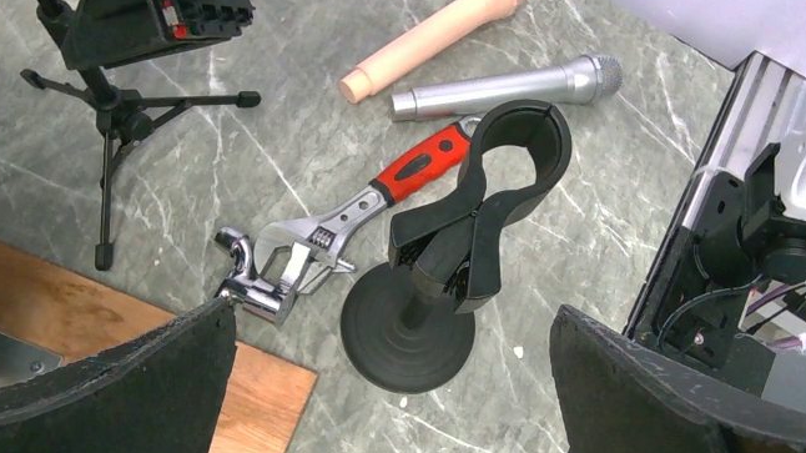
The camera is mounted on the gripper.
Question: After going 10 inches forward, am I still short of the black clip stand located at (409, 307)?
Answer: No

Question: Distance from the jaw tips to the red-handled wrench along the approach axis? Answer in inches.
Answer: It's 8.4 inches.

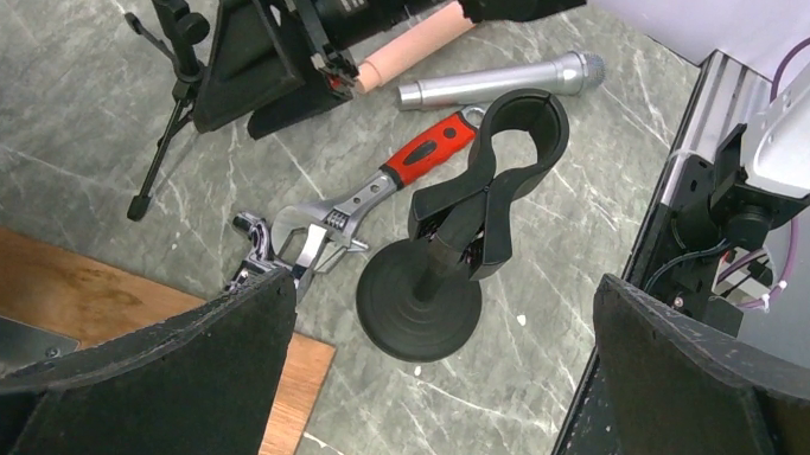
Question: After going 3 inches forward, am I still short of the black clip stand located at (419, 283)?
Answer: Yes

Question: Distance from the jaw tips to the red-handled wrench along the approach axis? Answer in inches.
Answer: It's 8.4 inches.

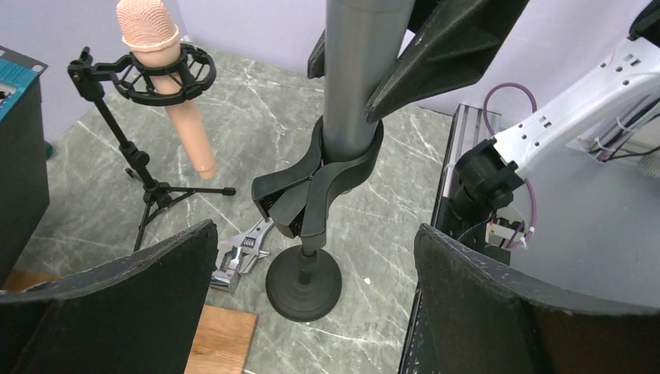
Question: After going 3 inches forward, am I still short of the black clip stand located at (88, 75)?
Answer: Yes

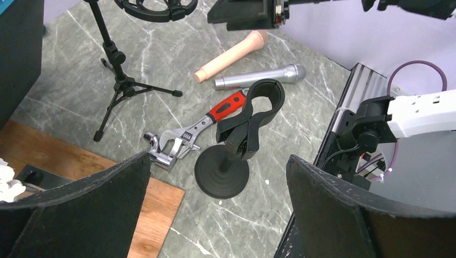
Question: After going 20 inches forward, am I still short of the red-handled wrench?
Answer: No

